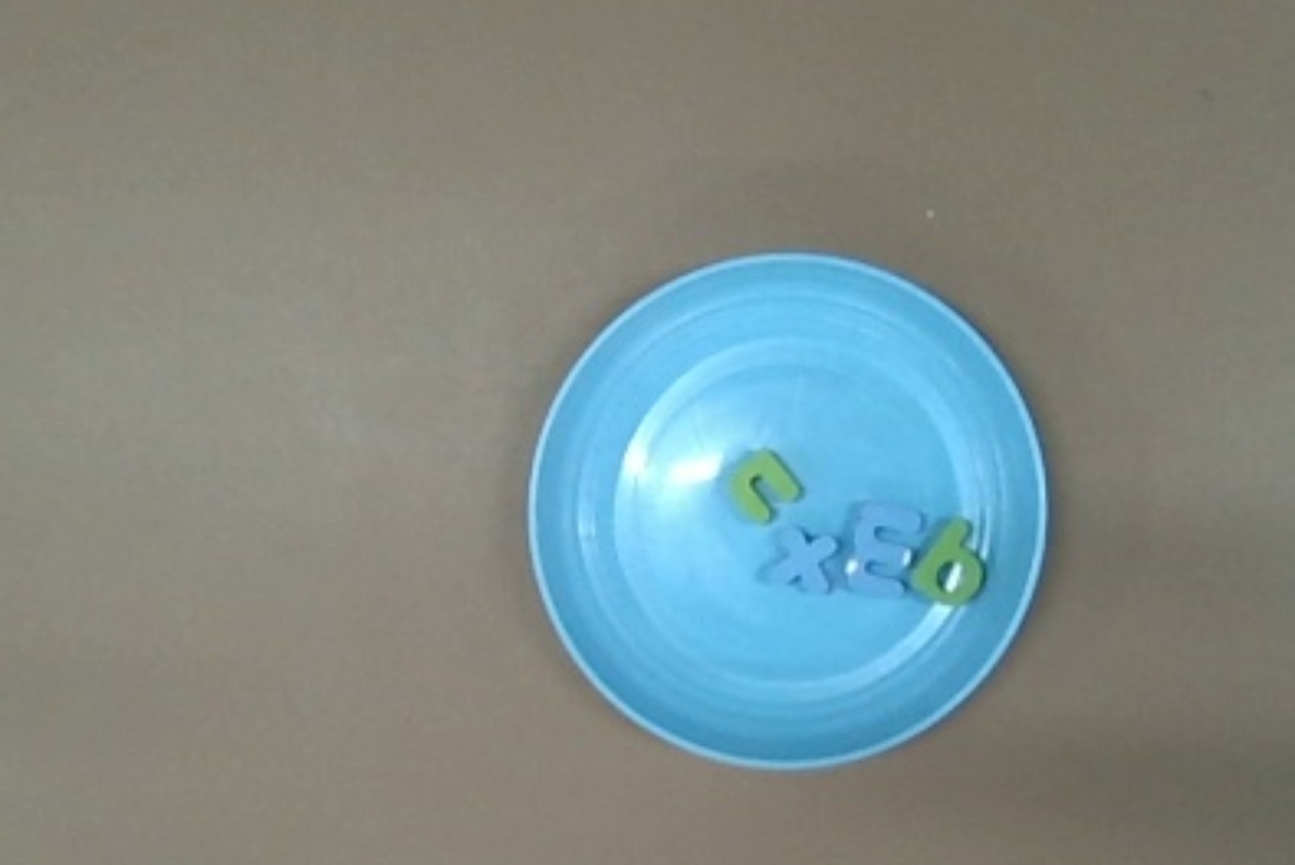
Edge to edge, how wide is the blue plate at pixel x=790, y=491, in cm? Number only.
20.0
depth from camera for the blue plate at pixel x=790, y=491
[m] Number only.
0.506
